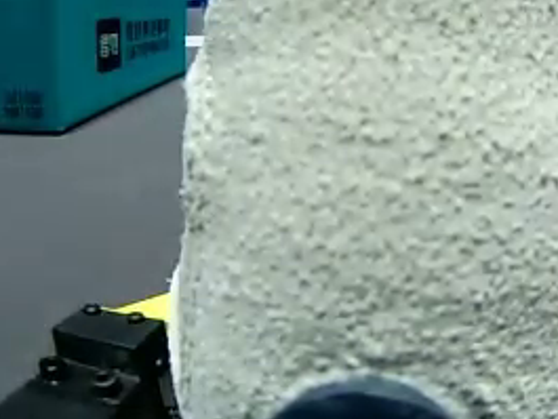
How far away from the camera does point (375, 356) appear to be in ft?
0.17

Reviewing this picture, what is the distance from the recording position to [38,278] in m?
0.18

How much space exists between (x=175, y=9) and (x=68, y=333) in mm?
633

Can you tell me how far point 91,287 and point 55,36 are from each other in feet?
0.91

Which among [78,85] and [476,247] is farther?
[78,85]

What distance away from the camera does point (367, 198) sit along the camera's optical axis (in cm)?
5.0

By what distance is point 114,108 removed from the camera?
47.3cm

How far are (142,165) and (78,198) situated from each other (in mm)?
65

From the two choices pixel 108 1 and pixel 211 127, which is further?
pixel 108 1

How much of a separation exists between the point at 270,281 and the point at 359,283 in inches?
0.42

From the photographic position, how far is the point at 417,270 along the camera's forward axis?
0.05 meters

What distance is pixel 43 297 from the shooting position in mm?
168

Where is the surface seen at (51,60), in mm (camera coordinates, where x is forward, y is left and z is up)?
(353, 215, 119)

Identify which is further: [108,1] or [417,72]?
[108,1]

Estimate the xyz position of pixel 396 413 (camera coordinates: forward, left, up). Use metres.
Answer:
(0.049, -0.012, -0.025)

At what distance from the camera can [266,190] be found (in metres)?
0.05

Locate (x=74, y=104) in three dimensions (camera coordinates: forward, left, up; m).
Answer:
(0.394, 0.203, 0.089)

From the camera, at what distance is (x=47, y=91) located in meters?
0.36

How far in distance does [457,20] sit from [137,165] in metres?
0.29

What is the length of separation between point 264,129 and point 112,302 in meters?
0.14

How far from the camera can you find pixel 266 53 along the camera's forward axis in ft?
0.17
